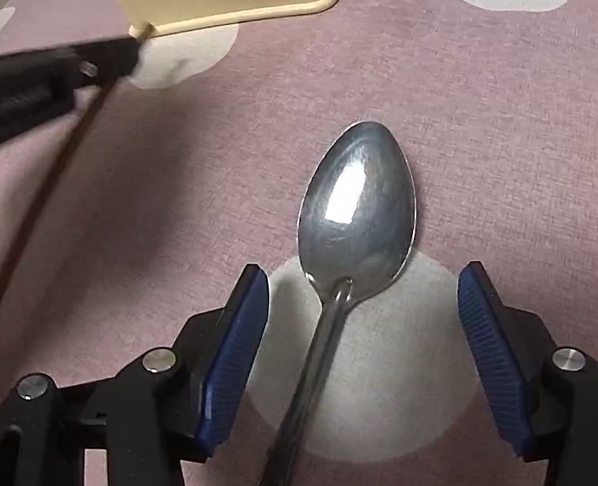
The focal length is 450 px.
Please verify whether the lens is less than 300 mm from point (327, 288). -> Yes
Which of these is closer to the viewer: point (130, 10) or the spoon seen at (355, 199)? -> The spoon seen at (355, 199).
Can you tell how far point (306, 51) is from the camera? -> I'd say 199 mm.
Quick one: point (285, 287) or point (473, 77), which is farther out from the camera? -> Farther: point (473, 77)
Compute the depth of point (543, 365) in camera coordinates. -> Its depth is about 76 mm.
